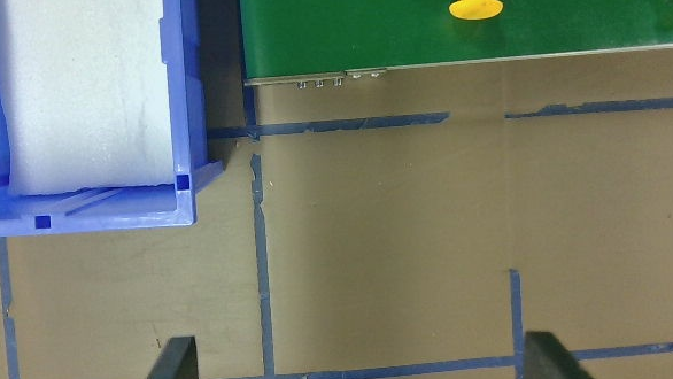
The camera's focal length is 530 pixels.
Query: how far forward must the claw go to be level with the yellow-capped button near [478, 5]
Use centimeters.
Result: 25.9 centimeters
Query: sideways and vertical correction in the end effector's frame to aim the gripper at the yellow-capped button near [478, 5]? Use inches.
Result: Right 4.4 inches, up 5.7 inches
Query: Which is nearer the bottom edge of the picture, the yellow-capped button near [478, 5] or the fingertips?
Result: The fingertips
